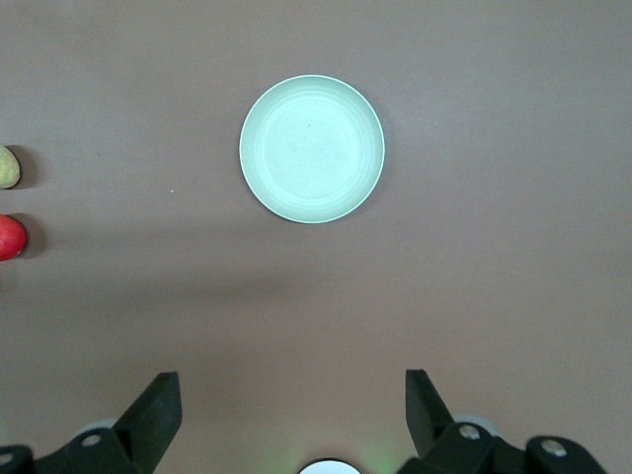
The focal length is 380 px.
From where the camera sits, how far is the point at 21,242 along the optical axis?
0.618m

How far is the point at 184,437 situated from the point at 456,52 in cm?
82.2

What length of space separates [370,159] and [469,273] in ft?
0.840

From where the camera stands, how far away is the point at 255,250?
64.7 cm

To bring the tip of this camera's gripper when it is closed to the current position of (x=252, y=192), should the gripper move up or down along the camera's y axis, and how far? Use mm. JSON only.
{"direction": "up", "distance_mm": 136}

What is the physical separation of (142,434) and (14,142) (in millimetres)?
705

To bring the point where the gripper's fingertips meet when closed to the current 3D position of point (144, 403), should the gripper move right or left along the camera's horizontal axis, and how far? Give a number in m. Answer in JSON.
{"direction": "left", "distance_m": 0.046}

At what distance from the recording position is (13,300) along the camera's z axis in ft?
2.209

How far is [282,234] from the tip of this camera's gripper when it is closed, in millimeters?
484

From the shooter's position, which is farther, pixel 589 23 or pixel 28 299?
pixel 28 299

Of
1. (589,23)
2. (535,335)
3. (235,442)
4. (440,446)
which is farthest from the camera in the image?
(235,442)

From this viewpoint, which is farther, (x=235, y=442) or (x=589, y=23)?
(x=235, y=442)

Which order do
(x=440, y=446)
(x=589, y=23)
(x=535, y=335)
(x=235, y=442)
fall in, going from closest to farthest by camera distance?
(x=440, y=446) → (x=589, y=23) → (x=535, y=335) → (x=235, y=442)

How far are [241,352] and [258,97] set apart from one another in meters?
0.436

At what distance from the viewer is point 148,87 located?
600 mm

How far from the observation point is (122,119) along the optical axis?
610 millimetres

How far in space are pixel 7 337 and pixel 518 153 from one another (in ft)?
3.092

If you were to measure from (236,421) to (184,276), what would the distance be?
29.0 cm

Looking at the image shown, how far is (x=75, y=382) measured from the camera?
2.299 ft

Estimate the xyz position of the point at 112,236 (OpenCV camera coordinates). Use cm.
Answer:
(-35.2, -0.4, 64.7)

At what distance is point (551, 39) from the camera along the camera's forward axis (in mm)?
575

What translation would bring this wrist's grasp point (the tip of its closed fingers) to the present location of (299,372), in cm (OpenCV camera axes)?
(-2.3, 18.2, 52.4)

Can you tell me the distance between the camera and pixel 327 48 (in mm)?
584

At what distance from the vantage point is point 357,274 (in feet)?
2.135

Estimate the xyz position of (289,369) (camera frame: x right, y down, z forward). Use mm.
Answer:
(-52, 236, 687)

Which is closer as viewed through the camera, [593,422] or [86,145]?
[86,145]

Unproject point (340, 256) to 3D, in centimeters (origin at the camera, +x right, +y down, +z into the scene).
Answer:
(3.7, 3.0, 64.6)
